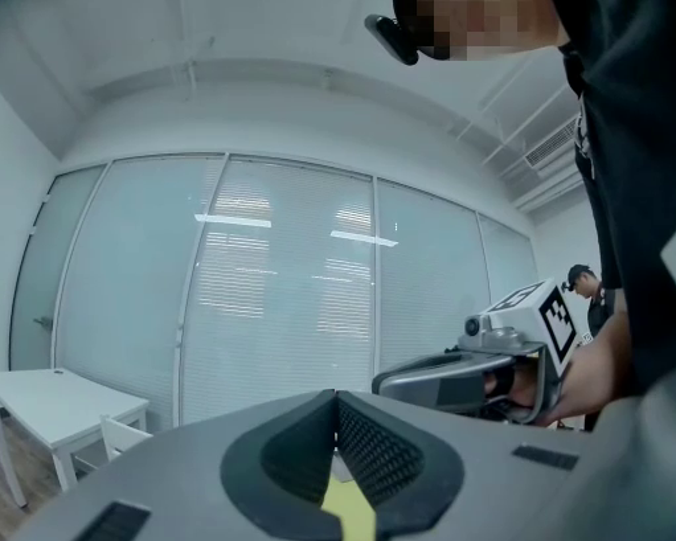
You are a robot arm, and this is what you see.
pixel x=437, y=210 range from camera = 1.70 m
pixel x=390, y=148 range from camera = 1.82 m
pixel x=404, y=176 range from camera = 1.73 m
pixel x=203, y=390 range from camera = 0.86 m
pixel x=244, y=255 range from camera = 1.15 m
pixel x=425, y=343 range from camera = 1.27 m
